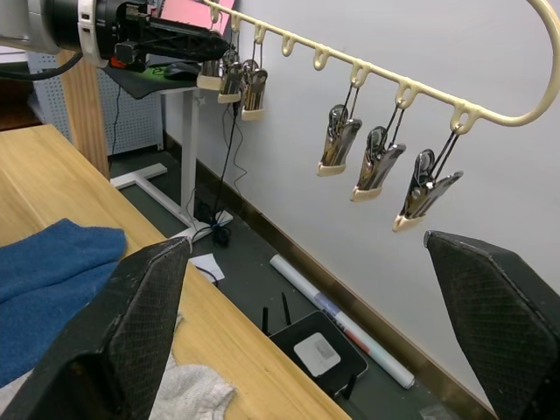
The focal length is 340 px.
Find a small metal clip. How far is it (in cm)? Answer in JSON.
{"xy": [424, 190], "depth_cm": 21.3}
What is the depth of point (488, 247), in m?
0.082
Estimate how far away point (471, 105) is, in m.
0.173
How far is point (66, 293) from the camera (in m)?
0.327
